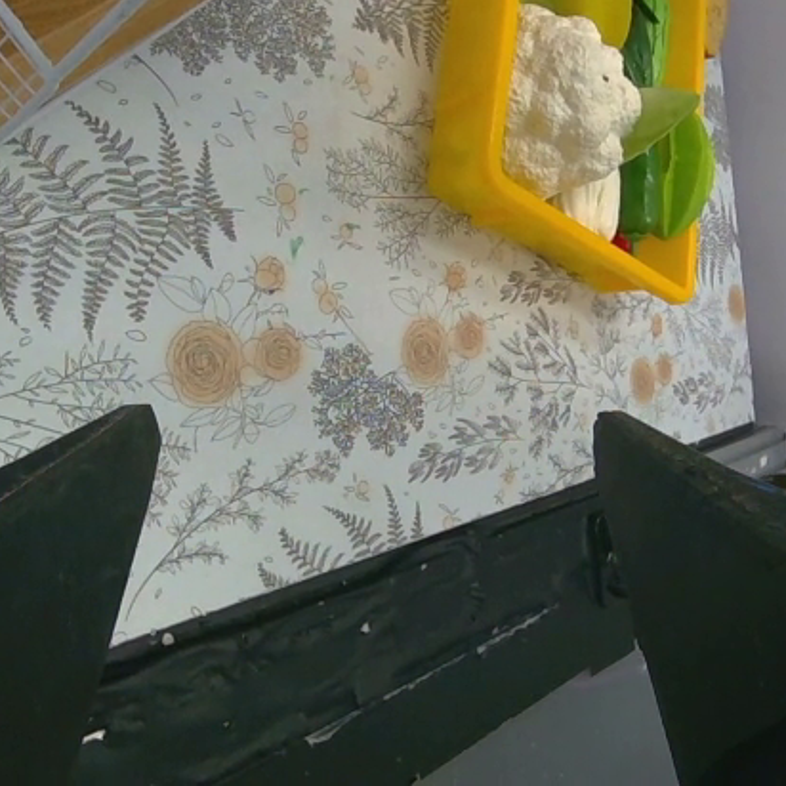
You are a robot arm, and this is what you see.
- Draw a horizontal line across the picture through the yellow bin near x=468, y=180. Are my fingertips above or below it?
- The fingertips appear below the yellow bin near x=468, y=180 in the picture.
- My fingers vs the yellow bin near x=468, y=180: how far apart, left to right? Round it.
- For the yellow bin near x=468, y=180: 0.05 m to the right.
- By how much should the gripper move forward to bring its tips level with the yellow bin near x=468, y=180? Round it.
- The yellow bin near x=468, y=180 is 0.25 m ahead.
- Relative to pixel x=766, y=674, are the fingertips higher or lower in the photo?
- The fingertips are higher in the photo.
